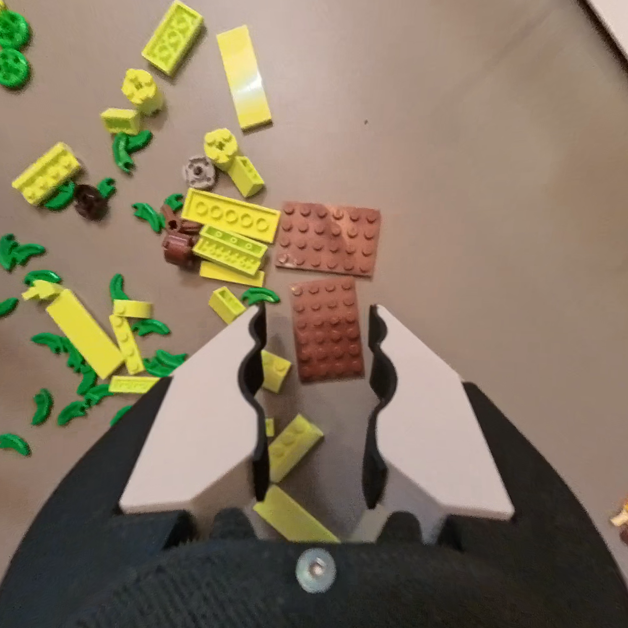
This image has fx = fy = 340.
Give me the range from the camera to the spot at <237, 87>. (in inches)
6.9
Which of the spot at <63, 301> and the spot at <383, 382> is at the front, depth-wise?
spot at <383, 382>
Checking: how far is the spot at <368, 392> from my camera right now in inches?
6.5
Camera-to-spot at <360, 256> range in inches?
6.5
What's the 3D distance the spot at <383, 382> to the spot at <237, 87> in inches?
6.4
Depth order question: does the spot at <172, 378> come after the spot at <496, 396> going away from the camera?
no
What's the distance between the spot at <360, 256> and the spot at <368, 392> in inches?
2.6
